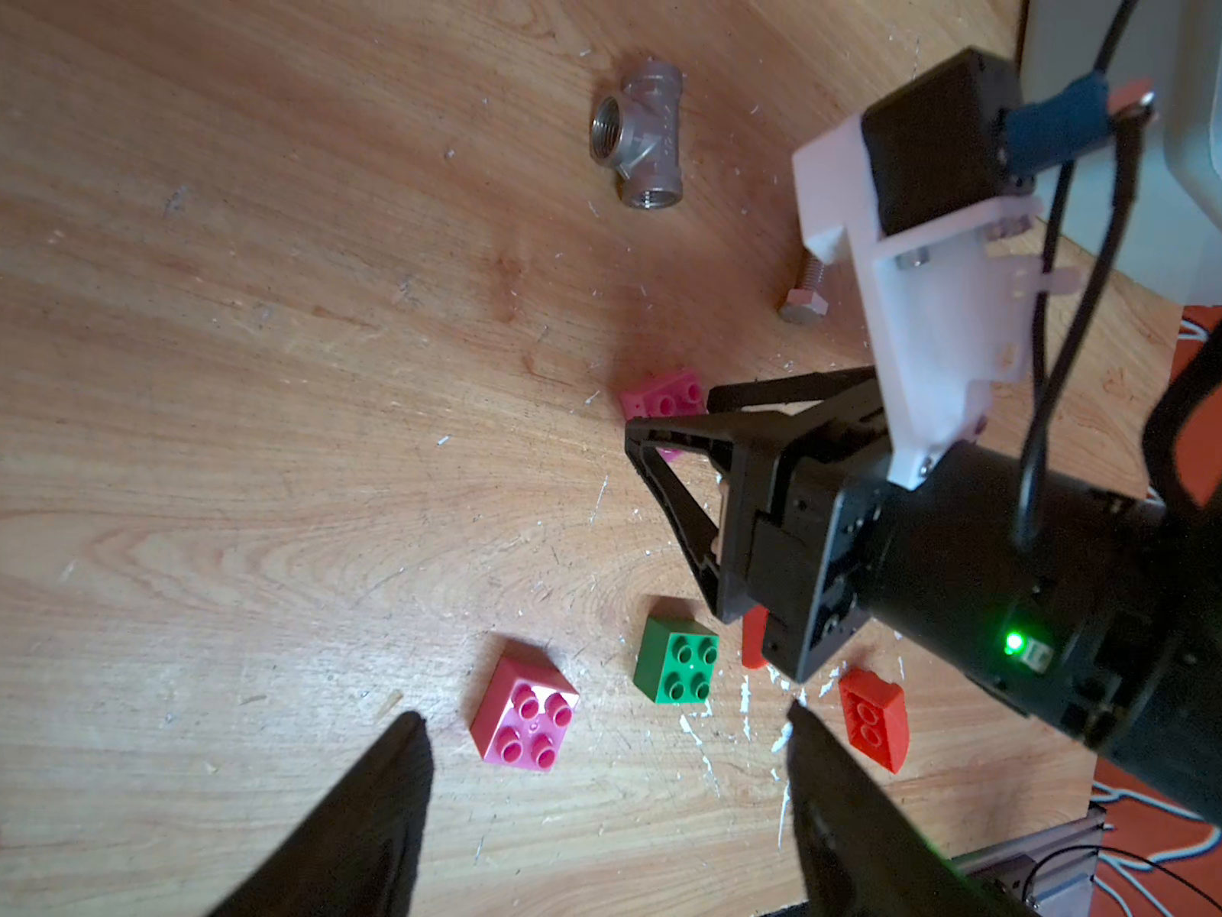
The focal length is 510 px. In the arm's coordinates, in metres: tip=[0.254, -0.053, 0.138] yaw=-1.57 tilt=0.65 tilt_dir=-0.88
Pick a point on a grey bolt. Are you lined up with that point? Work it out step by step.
Grey bolt: pixel (802, 297)
Where the gripper would land if lowered vertically: (441, 562)
Gap right in the image ≈ 0.179 m
Gap up in the image ≈ 0.108 m
Image right, in the arm's axes = (cos(yaw), sin(yaw)) = (cos(-1.57), sin(-1.57)) = (0.001, -1.000)
Image up, in the arm's axes = (-sin(yaw), cos(yaw)) = (1.000, 0.001)
Move = gap right · image right + gap up · image up = 0.179 · (0.001, -1.000) + 0.108 · (1.000, 0.001) = (0.108, -0.179) m
Goal = tip + move = (0.254, -0.053) + (0.108, -0.179) = (0.362, -0.232) m
Length of the move = √(0.108² + (-0.179)²) = 0.209 m
Lined up (within 0.02 m)? 0.209 ≥ 0.02, so no
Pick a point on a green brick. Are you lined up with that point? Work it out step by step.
Green brick: pixel (680, 659)
Where the gripper would land if lowered vertically: (441, 562)
Gap right in the image ≈ 0.102 m
Gap up in the image ≈ -0.053 m
Image right, in the arm's axes = (cos(yaw), sin(yaw)) = (cos(-1.57), sin(-1.57)) = (0.001, -1.000)
Image up, in the arm's axes = (-sin(yaw), cos(yaw)) = (1.000, 0.001)
Move = gap right · image right + gap up · image up = 0.102 · (0.001, -1.000) + (-0.053) · (1.000, 0.001) = (-0.053, -0.102) m
Goal = tip + move = (0.254, -0.053) + (-0.053, -0.102) = (0.201, -0.155) m
Length of the move = √((-0.053)² + (-0.102)²) = 0.115 m
Lined up (within 0.02 m)? 0.115 ≥ 0.02, so no
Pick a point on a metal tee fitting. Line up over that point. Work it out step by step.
Metal tee fitting: pixel (640, 135)
Where the gripper would land if lowered vertically: (441, 562)
Gap right in the image ≈ 0.074 m
Gap up in the image ≈ 0.156 m
Image right, in the arm's axes = (cos(yaw), sin(yaw)) = (cos(-1.57), sin(-1.57)) = (0.001, -1.000)
Image up, in the arm's axes = (-sin(yaw), cos(yaw)) = (1.000, 0.001)
Move = gap right · image right + gap up · image up = 0.074 · (0.001, -1.000) + 0.156 · (1.000, 0.001) = (0.156, -0.074) m
Goal = tip + move = (0.254, -0.053) + (0.156, -0.074) = (0.410, -0.127) m
Length of the move = √(0.156² + (-0.074)²) = 0.173 m
Lined up before moving (within 0.02 m)? 0.173 ≥ 0.02, so no
